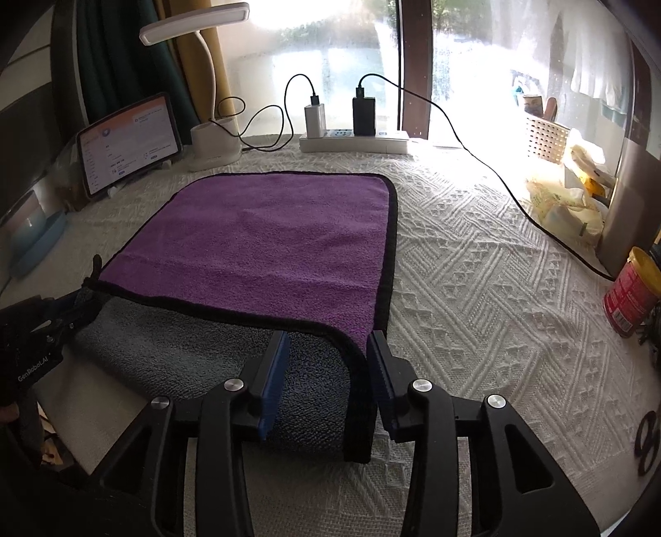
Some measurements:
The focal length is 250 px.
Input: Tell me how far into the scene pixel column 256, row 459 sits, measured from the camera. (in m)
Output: 0.097 m.
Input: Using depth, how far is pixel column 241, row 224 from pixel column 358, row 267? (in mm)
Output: I get 127 mm.
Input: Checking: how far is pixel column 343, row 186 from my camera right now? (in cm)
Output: 28.2 cm or so.
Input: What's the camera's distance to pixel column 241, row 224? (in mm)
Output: 237 mm.
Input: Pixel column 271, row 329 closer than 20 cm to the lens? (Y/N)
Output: Y
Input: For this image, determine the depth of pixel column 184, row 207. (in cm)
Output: Its depth is about 27.8 cm.
